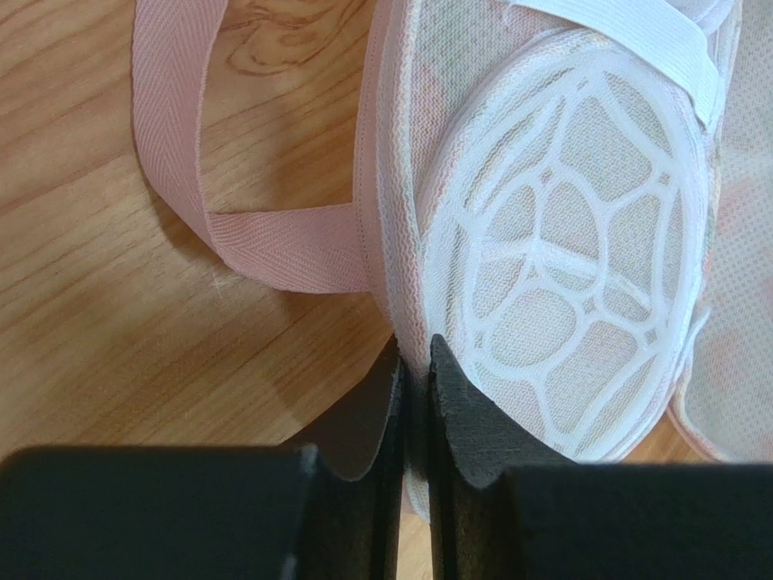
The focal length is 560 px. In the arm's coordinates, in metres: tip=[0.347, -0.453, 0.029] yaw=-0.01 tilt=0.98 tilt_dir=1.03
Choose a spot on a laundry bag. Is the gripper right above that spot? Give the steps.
Laundry bag: pixel (654, 211)
Spot straight below the gripper: (385, 338)
Error right in the image ~ 0.101 m
Error up in the image ~ 0.039 m
Image right, in the arm's axes = (cos(yaw), sin(yaw)) = (cos(-0.01), sin(-0.01)) = (1.000, -0.010)
Image up, in the arm's axes = (-sin(yaw), cos(yaw)) = (0.010, 1.000)
Move = error right * image right + error up * image up = 0.101 * (1.000, -0.010) + 0.039 * (0.010, 1.000) = (0.101, 0.038) m
Target = tip + move = (0.347, -0.453) + (0.101, 0.038) = (0.448, -0.415) m
Distance to move = sqrt(0.101**2 + 0.038**2) = 0.108 m
Lined up (within 0.02 m)? 0.108 >= 0.02, so no
